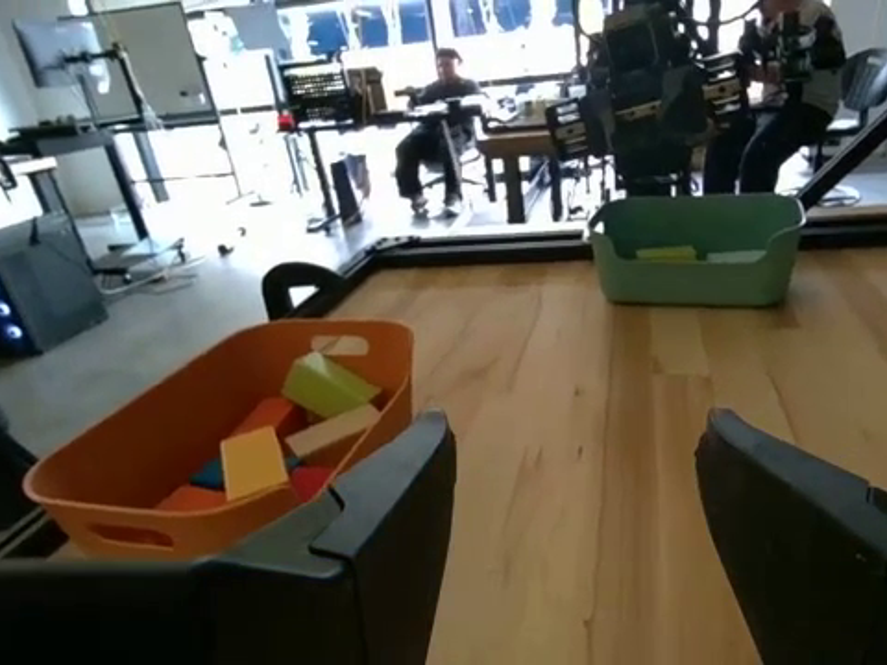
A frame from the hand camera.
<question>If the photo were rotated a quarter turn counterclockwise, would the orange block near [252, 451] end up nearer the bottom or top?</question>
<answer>bottom</answer>
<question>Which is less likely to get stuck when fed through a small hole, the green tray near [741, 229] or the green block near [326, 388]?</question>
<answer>the green block</answer>
